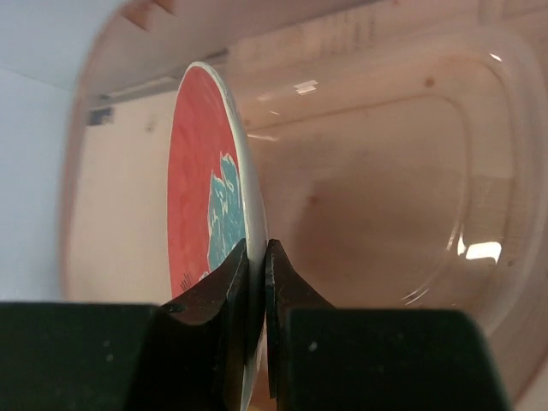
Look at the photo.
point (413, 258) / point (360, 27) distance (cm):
22.6
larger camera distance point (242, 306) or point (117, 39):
point (117, 39)
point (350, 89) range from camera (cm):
31.9
